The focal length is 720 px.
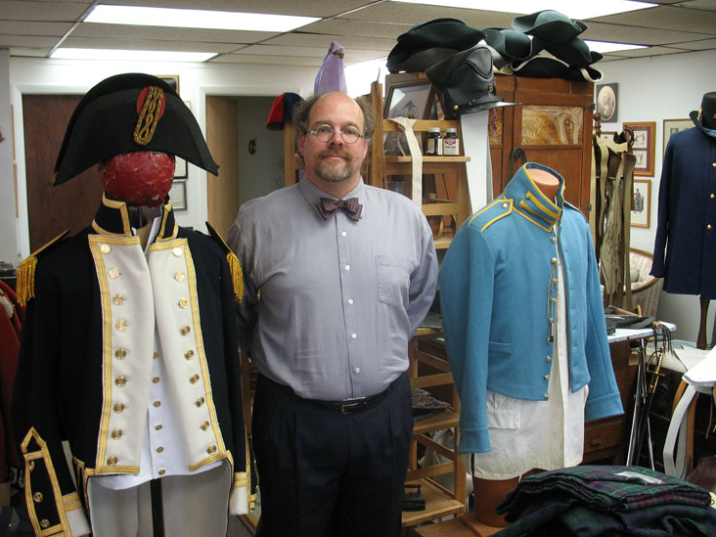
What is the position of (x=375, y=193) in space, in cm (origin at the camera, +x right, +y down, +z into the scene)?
(5, -22, 209)

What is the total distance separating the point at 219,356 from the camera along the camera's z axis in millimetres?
1644

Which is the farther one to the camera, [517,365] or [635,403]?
[635,403]

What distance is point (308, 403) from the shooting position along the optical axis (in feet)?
6.13

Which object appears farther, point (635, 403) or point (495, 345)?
point (635, 403)

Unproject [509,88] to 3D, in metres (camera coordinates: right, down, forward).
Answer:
(0.63, -0.75, 2.97)

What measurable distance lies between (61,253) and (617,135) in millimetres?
3179

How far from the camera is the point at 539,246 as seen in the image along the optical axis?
6.99 ft

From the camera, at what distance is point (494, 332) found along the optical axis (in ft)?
6.99

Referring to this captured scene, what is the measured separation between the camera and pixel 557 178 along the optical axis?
2.18 meters

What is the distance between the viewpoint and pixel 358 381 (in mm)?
1871

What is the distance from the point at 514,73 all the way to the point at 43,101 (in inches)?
179

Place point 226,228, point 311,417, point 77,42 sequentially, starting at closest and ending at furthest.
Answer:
point 311,417, point 77,42, point 226,228

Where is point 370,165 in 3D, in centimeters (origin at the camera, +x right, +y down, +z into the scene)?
(4, -37, 255)

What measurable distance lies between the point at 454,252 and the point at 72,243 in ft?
3.61

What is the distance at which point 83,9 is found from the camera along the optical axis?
3863 mm

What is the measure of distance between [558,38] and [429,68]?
68cm

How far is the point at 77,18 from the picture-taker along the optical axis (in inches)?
163

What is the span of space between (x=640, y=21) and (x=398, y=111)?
7.38 ft

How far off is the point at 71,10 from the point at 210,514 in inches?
125

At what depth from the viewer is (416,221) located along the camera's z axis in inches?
83.3

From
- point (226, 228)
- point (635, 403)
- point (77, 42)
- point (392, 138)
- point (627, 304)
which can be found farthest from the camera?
point (226, 228)
